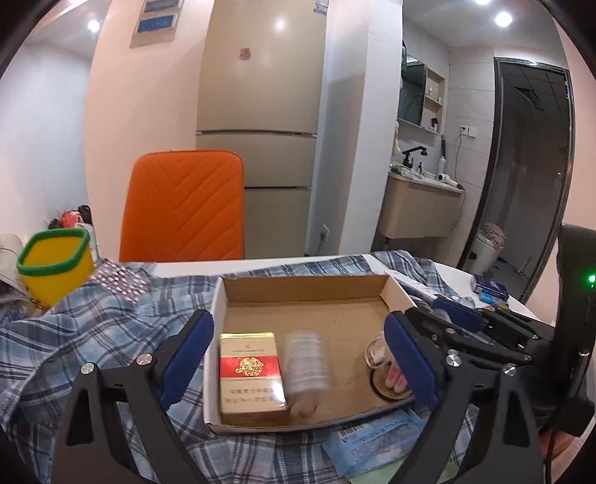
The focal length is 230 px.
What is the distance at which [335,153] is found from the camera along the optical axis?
1300mm

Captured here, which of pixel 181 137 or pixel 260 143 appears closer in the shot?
pixel 260 143

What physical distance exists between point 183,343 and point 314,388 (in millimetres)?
117

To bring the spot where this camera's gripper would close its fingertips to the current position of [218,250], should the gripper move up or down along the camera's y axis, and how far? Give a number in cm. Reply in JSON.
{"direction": "up", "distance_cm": 3.0}

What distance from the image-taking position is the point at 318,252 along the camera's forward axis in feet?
5.294

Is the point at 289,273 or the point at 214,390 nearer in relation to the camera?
the point at 214,390

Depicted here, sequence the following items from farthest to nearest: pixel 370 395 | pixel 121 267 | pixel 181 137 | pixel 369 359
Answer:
pixel 181 137 > pixel 121 267 > pixel 369 359 > pixel 370 395

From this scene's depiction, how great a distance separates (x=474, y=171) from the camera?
141.9 cm

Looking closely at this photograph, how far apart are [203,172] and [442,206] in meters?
1.615

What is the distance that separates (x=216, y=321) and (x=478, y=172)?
2.091 meters

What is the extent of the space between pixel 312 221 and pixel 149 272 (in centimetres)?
144.9

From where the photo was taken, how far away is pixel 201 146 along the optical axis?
31.95 inches

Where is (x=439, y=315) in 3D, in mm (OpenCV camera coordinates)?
(122, 58, 162)

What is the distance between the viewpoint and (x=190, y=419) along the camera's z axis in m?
0.147

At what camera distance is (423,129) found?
5.089 feet

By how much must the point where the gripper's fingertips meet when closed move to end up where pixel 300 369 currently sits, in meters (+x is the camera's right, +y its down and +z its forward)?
(0.004, 0.065, 0.041)

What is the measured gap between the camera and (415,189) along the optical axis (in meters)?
1.272

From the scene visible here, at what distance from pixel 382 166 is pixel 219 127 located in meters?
0.873

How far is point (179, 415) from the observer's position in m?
0.147

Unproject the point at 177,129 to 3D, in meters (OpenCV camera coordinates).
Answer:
(-0.734, -0.731, 1.132)

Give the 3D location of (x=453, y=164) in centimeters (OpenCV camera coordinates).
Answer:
(141.4, -75.9, 160.9)

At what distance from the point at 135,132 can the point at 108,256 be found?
963mm

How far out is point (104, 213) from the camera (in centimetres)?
119.1

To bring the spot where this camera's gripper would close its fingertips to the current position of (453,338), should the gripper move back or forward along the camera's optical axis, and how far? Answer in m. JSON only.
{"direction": "back", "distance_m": 0.019}

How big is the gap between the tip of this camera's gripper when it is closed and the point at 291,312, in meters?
0.166

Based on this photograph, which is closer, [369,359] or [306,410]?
[306,410]

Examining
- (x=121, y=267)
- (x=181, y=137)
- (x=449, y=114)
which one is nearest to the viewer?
(x=121, y=267)
